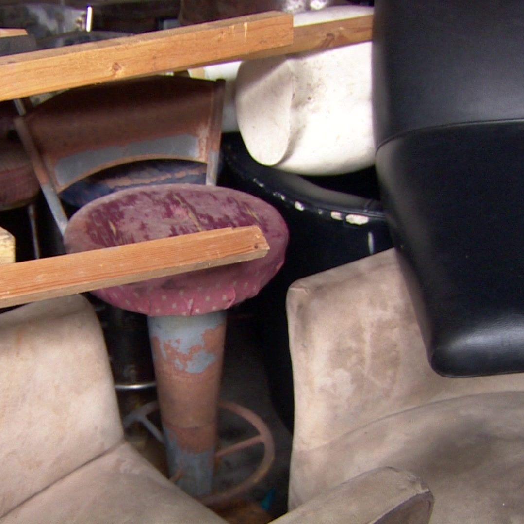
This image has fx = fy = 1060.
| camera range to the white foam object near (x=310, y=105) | 2.09 m. |
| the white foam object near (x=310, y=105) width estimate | 0.30 m. |
